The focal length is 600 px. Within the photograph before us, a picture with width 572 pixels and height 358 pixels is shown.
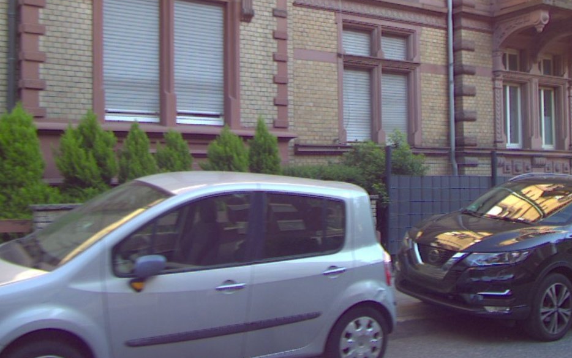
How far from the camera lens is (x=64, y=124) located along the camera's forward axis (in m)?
7.99

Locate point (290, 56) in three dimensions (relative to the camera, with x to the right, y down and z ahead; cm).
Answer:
(8, -222, 1133)

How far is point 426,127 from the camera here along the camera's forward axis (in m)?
13.2

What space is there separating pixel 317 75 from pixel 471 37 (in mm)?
4176

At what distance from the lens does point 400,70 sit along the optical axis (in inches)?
514

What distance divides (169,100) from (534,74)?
9527 mm

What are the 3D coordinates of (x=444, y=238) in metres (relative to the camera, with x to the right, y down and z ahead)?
(1.66, 0.60, 6.46)

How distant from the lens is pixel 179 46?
32.8 feet

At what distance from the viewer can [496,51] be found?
1388 centimetres

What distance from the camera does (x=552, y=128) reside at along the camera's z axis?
1554 cm

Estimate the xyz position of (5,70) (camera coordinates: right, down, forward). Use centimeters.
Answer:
(-401, -150, 843)

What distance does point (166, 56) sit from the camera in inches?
382

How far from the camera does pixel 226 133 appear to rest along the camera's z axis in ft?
29.6

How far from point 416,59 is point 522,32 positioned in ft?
11.2

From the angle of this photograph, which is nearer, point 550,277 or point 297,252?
point 297,252

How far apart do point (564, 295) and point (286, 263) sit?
11.4 feet

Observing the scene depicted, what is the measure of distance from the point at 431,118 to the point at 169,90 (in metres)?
6.21

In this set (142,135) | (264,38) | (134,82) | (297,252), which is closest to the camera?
(297,252)

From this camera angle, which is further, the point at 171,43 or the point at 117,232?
the point at 171,43

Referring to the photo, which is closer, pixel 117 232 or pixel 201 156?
pixel 117 232

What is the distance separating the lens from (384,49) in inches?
507

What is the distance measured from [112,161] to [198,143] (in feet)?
6.82

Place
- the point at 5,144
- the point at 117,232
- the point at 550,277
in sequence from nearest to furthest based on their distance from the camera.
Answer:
the point at 117,232
the point at 550,277
the point at 5,144
